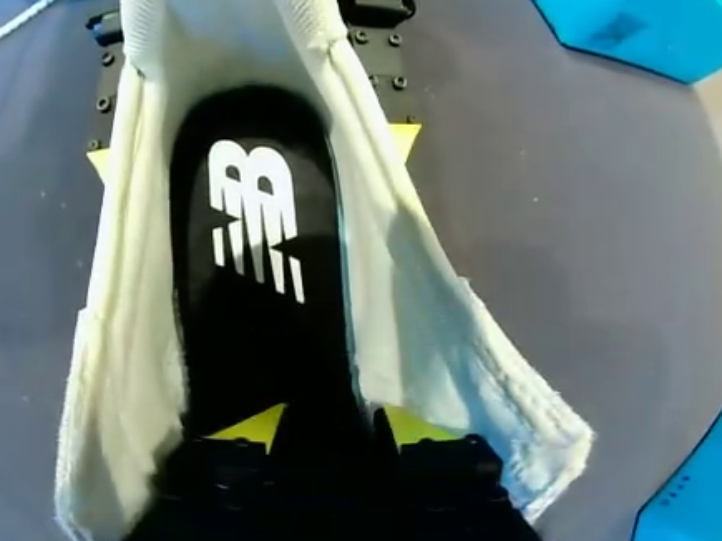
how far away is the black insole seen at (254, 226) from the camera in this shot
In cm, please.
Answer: I'd say 11.1 centimetres.
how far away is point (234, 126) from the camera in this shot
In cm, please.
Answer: I'd say 10.4 centimetres.
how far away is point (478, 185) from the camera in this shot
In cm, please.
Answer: I'd say 17.1 centimetres.
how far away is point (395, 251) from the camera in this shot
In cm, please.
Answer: I'd say 8.8 centimetres.
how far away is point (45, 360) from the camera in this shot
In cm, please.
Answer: I'd say 12.3 centimetres.
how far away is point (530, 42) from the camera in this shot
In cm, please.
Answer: I'd say 19.2 centimetres.
